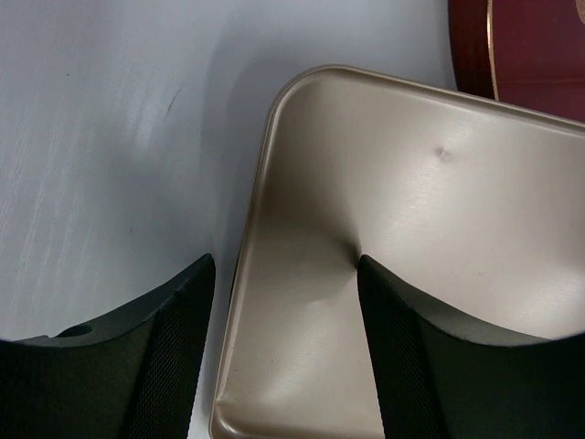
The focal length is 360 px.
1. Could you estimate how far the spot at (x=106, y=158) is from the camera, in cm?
12.0
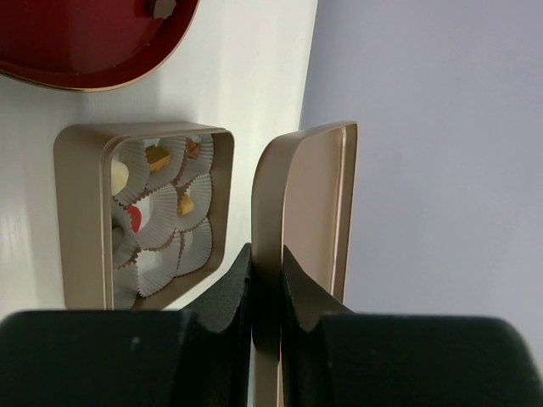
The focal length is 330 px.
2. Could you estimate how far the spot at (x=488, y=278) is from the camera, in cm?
76.2
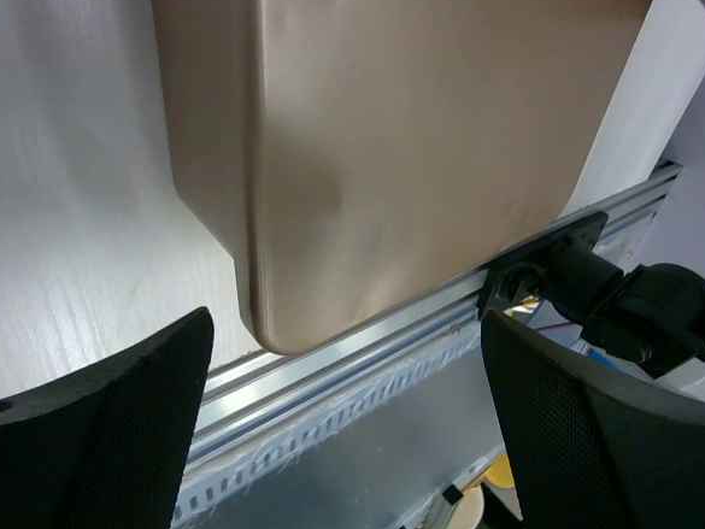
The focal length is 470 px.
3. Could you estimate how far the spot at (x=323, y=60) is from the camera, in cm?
10.9
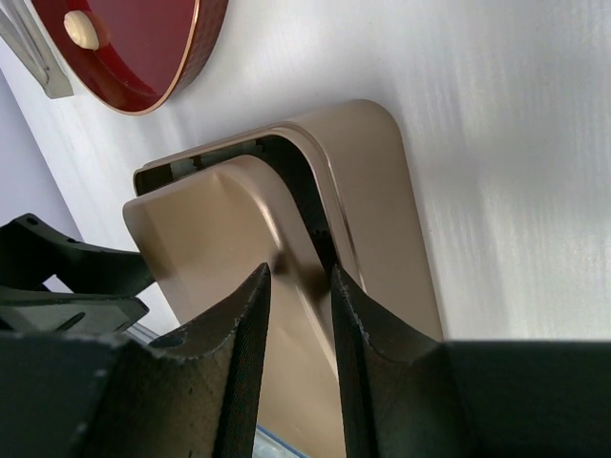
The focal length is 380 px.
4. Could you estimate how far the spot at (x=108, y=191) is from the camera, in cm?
48.7
